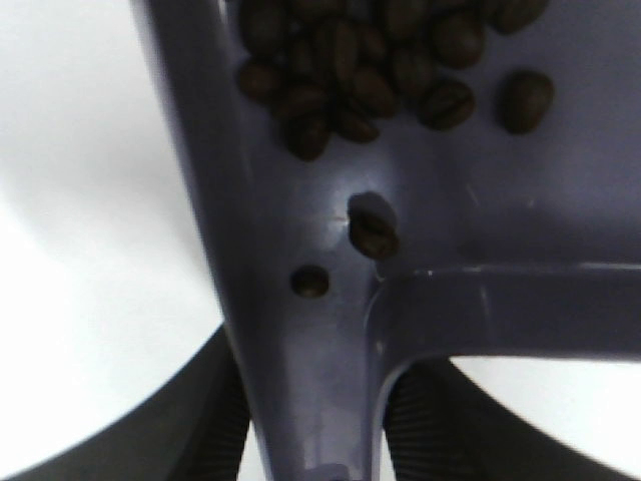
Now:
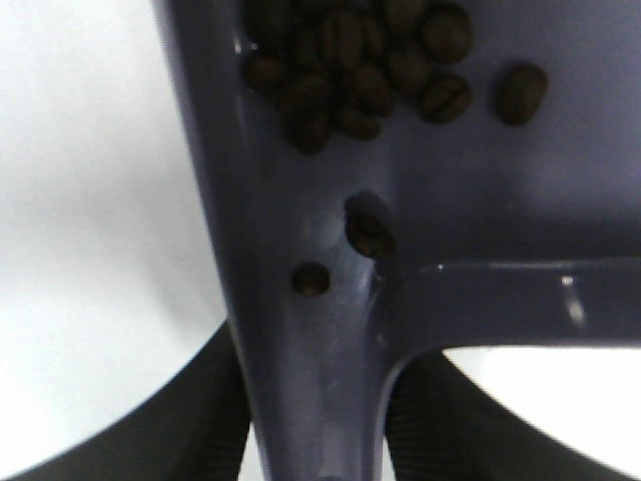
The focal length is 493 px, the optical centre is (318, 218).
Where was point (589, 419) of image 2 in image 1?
[549, 378]
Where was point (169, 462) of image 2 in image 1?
on the gripper
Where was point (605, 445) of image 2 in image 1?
[587, 411]
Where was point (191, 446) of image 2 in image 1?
on the gripper
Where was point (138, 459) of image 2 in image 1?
on the gripper
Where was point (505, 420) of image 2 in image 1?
on the gripper
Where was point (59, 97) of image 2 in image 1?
out of view
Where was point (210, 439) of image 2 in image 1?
on the gripper
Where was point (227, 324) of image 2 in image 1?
on the gripper
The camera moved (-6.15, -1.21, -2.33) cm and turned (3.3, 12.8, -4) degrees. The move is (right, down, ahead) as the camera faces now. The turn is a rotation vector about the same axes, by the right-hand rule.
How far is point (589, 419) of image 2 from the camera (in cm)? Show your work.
Same point in image 1: (549, 378)
Lens distortion: small
Corrected for the turn = (549, 378) rotated by (-3.3, -12.8, 4) degrees = (417, 409)
Parallax in x = 417 - 589 = -172 px
Pixels from centre = 417 - 318 = 99 px
Depth = (focal length × move right - pixels from centre × move ahead) / parallax = (493 × (-6.15) - 99 × (-2.33)) / (-172) = (-3031.95 - (-230.67)) / (-172) = -2801.28 / (-172) = 16.3 cm
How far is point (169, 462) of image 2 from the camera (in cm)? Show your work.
Same point in image 1: it moves with the camera, so can't triangulate
Depth by eye ≈ 6.2 cm
